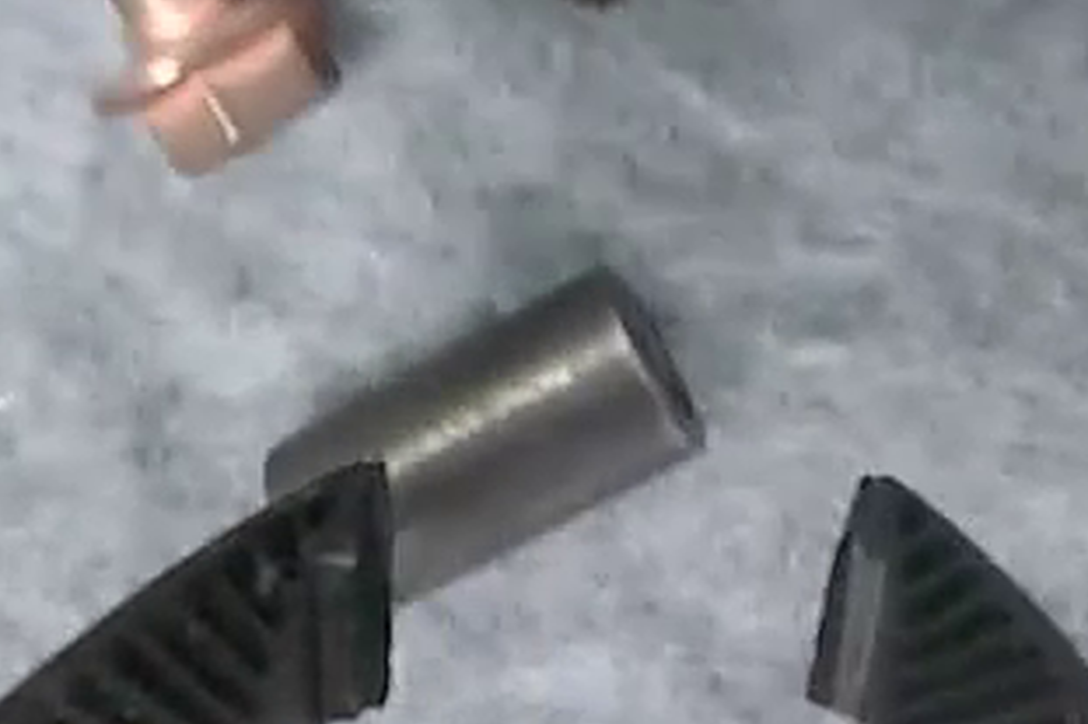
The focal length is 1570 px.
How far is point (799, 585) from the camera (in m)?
0.15
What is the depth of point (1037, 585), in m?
0.15
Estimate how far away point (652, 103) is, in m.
0.13
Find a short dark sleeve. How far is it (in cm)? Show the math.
Position in the image: (498, 435)
Endpoints: (433, 353), (528, 536)
Apparent size = sqrt((528 - 433)**2 + (536 - 353)**2) = 206 px
Physical size ~ 1.7 cm
Depth = focal length * physical size / apparent size = 1570 * 1.7 / 206 = 13.0 cm
